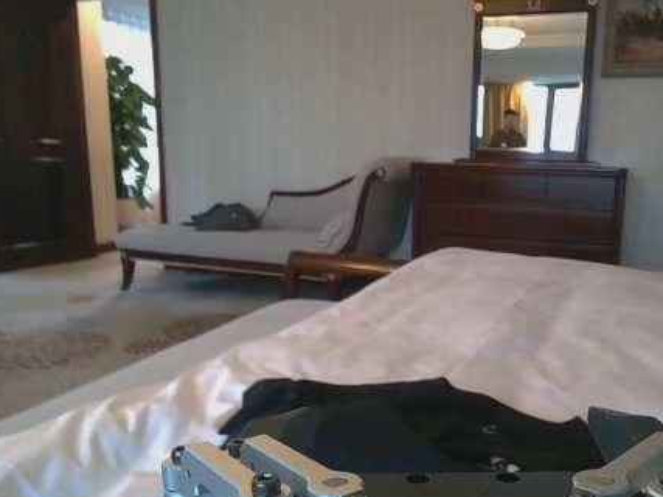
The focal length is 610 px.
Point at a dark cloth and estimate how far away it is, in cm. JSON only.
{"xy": [236, 216], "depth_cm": 386.2}
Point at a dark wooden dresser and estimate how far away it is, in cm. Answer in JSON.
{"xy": [536, 208], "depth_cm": 312.4}
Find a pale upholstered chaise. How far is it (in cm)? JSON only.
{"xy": [357, 216], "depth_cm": 317.4}
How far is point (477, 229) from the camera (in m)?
3.231
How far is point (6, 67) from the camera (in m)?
3.923
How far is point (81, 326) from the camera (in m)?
2.991
